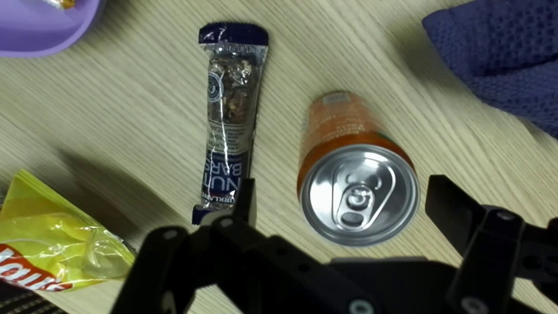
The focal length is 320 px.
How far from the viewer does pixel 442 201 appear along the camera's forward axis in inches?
5.60

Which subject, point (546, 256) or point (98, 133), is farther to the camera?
point (98, 133)

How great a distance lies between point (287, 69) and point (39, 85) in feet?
0.63

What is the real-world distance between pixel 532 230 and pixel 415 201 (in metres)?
0.04

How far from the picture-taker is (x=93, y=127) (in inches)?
10.04

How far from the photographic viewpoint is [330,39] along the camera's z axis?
0.22m

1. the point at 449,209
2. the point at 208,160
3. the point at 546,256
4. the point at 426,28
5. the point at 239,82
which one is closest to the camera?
the point at 546,256

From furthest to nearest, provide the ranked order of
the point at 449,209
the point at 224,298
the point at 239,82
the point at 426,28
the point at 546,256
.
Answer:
the point at 224,298
the point at 239,82
the point at 426,28
the point at 449,209
the point at 546,256

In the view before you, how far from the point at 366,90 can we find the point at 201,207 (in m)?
0.16

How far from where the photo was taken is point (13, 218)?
0.22 metres

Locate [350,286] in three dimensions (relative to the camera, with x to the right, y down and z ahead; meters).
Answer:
(0.016, 0.030, 0.073)

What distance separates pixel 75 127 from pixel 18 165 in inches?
2.81

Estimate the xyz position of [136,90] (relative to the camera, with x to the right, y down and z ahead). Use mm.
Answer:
(-110, -47, 241)

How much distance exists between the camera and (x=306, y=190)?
0.483 ft

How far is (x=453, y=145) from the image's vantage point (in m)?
0.24

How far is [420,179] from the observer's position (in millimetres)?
252

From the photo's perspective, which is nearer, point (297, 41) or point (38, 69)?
point (297, 41)

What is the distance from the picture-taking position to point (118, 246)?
242 millimetres

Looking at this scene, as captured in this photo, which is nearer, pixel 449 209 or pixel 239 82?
pixel 449 209

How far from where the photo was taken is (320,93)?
0.759 feet

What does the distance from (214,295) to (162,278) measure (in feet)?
0.85

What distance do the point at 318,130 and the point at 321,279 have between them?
101 millimetres

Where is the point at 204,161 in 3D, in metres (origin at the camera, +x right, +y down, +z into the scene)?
(-0.063, 0.007, 0.259)
